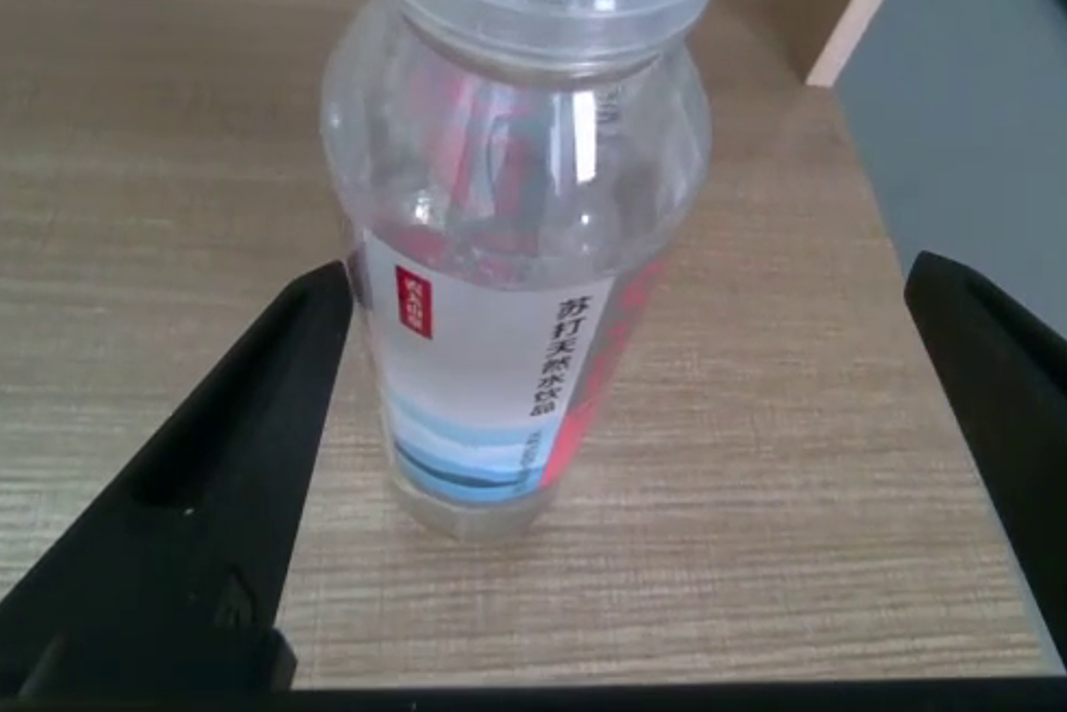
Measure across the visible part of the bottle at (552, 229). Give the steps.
Physical size ≈ 4.7 cm
Edges: (345, 211), (666, 239)
Size in the image = √((666 − 345)² + (239 − 211)²) = 322 px
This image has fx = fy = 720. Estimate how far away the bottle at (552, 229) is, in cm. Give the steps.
Depth = focal length × physical size / size in the image = 720 × 4.7 / 322 = 10.5 cm
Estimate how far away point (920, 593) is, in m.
0.247
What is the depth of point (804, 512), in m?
0.255
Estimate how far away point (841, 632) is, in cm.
23.5
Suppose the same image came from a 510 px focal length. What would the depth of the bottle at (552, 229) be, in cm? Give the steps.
Depth = focal length × physical size / size in the image = 510 × 4.7 / 322 = 7.4 cm
